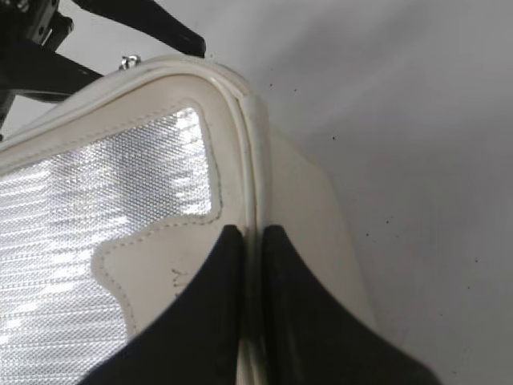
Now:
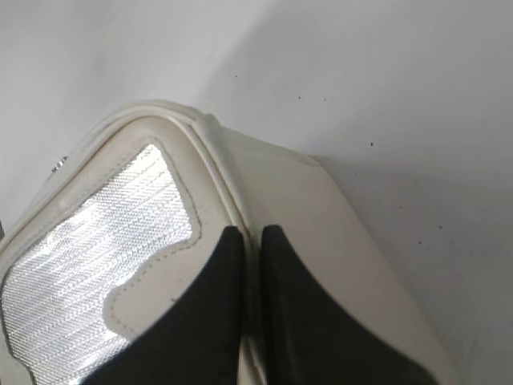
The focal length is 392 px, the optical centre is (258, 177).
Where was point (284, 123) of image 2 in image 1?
[280, 110]
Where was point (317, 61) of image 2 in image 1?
[323, 52]
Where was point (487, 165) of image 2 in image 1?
[477, 181]
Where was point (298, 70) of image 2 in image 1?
[302, 58]
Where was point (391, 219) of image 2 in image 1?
[375, 221]
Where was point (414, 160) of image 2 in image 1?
[406, 166]
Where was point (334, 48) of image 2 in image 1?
[342, 41]
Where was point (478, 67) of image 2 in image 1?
[483, 84]
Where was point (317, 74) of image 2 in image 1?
[320, 65]
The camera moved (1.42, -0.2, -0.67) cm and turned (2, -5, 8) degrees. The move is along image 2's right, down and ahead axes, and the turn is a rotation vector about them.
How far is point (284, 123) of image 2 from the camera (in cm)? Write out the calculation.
Same point in image 1: (280, 110)
Lens distortion: small
Corrected for the turn = (280, 110) rotated by (-2, 5, -8) degrees = (306, 119)
Parallax in x = 306 - 284 = 22 px
Pixels from centre = 306 - 258 = 48 px
Depth = (focal length * move right - pixels from centre * move ahead) / parallax = (392 * 1.42 - 48 * (-0.67)) / 22 = (556.64 - (-32.16)) / 22 = 588.8 / 22 = 26.8 cm
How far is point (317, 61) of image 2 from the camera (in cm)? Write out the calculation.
Same point in image 1: (323, 52)
Lens distortion: small
Corrected for the turn = (323, 52) rotated by (-2, 5, -8) degrees = (340, 55)
Parallax in x = 340 - 317 = 23 px
Pixels from centre = 340 - 258 = 82 px
Depth = (focal length * move right - pixels from centre * move ahead) / parallax = (392 * 1.42 - 82 * (-0.67)) / 23 = (556.64 - (-54.94)) / 23 = 611.58 / 23 = 26.6 cm
